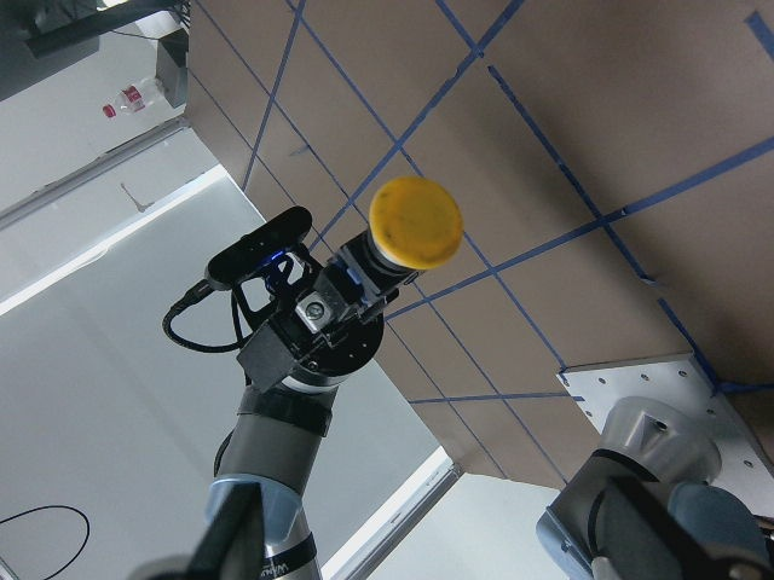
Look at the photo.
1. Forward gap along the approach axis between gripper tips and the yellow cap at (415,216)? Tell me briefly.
75 mm or so.
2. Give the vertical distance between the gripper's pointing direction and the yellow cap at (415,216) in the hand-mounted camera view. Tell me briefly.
Target offset 79 mm up.
